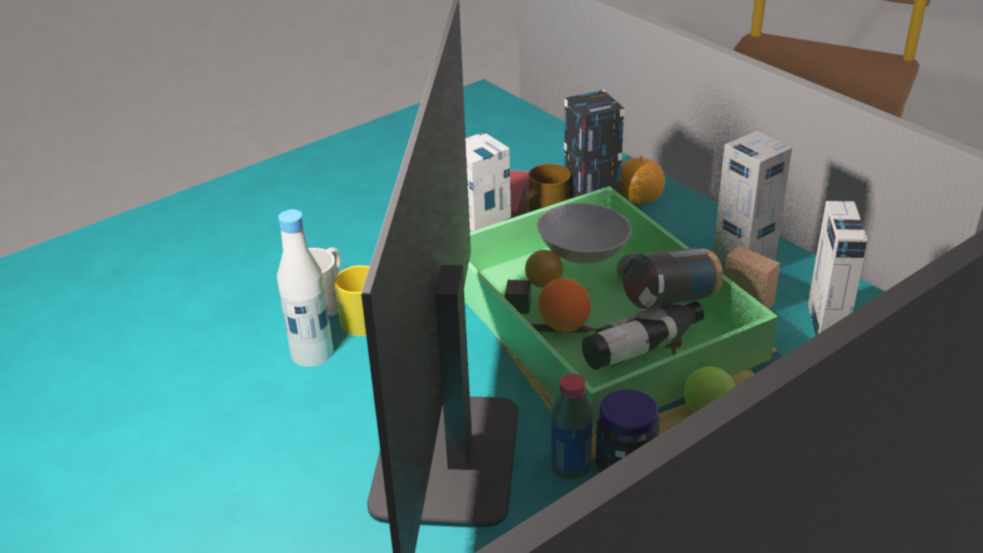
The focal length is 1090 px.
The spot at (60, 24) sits 4.21 m from the camera.
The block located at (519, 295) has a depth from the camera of 1.59 m.
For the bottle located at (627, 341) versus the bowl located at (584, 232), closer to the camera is the bottle.
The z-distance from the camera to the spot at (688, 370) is 1.43 m.
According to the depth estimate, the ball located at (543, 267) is 1.58 m from the camera.
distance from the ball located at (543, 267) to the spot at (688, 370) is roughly 0.27 m
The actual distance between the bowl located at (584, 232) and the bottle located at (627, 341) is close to 0.31 m.
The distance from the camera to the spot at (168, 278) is 1.72 m.
